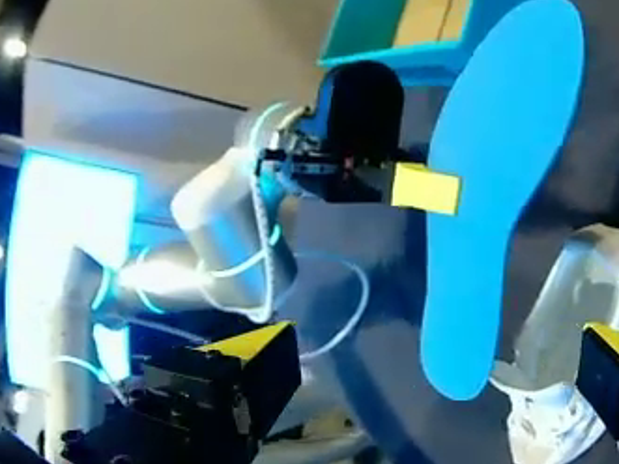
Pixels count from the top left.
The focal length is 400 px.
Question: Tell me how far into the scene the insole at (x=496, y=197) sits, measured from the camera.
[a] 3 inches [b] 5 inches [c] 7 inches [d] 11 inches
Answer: [c]

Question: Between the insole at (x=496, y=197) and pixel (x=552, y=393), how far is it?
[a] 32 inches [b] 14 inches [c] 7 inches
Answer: [c]

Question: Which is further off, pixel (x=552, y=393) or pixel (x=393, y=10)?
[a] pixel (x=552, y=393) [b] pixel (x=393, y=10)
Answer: [b]

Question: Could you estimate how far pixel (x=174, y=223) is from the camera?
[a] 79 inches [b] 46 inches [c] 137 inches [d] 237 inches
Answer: [a]

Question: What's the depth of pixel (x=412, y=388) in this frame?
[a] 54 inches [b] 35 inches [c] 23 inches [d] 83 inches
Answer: [c]

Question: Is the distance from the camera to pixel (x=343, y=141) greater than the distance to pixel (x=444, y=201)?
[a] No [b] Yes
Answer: [b]

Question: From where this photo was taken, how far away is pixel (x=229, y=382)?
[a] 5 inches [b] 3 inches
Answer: [b]

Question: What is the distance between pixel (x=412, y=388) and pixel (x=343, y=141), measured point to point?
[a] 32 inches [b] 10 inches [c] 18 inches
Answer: [c]

